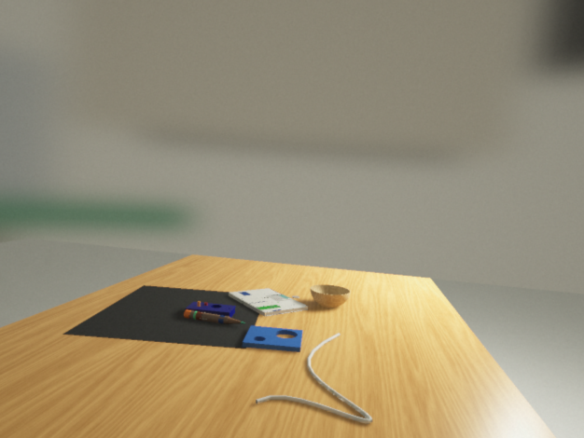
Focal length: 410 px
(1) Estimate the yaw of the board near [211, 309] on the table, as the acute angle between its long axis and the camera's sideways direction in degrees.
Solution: 6
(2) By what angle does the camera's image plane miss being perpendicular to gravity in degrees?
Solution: 85
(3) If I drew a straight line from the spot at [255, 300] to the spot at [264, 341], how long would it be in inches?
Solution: 11.1
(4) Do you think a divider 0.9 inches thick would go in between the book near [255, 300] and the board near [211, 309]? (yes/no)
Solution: Yes.
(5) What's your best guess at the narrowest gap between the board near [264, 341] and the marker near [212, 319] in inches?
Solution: 0.7
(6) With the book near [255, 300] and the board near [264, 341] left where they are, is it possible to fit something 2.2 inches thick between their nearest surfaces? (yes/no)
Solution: Yes.
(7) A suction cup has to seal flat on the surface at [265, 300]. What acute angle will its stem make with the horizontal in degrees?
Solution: 90
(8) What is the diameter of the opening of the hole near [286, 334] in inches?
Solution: 1.9
